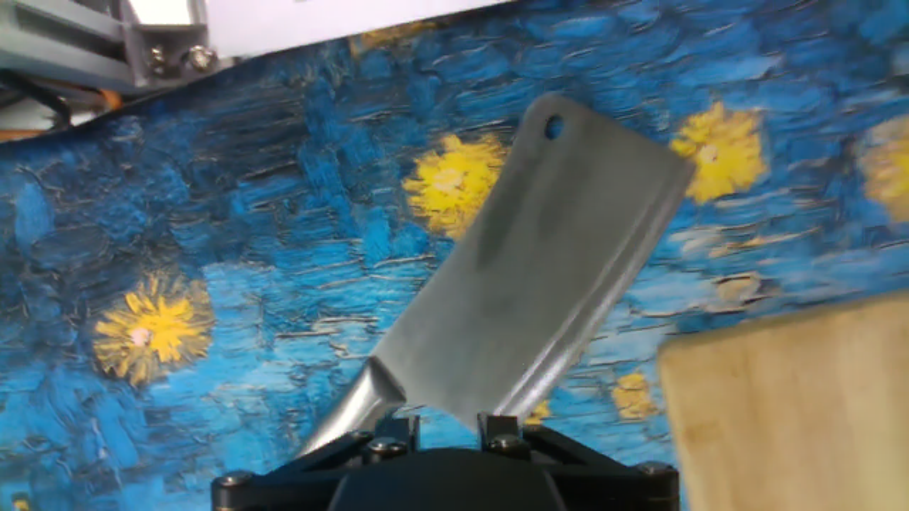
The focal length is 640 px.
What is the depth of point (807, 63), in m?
0.30
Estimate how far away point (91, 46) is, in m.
0.26
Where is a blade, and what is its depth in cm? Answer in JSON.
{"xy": [490, 334], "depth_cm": 31.6}
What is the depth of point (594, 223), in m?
0.31
